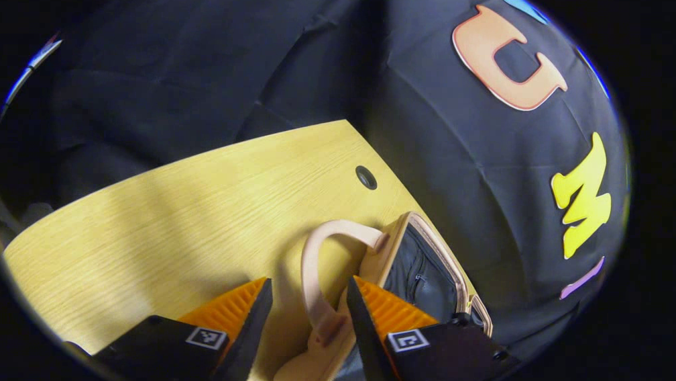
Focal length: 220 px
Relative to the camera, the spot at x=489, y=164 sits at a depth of 13.3 inches.
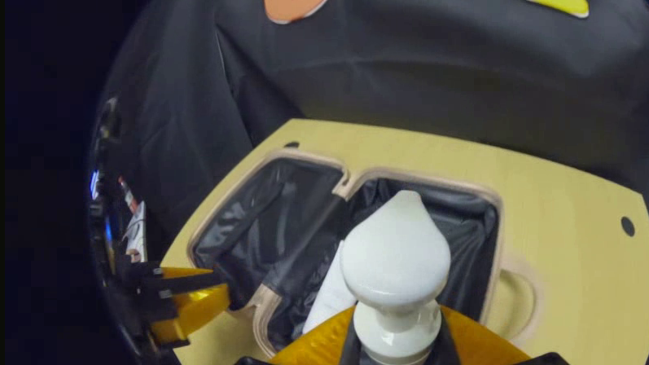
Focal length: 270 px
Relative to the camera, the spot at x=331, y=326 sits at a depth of 4.5 inches.
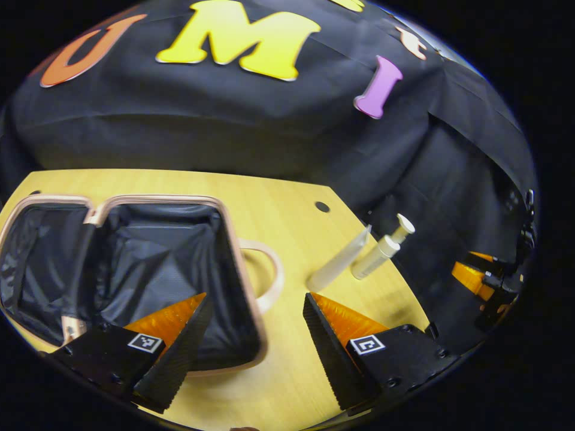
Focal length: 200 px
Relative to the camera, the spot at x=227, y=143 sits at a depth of 14.6 inches.
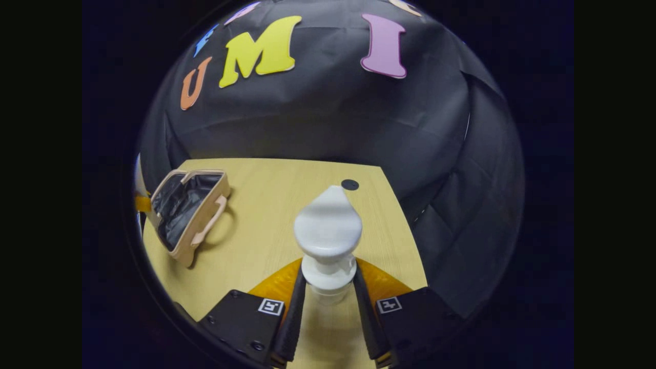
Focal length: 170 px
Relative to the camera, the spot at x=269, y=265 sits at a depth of 10.7 inches.
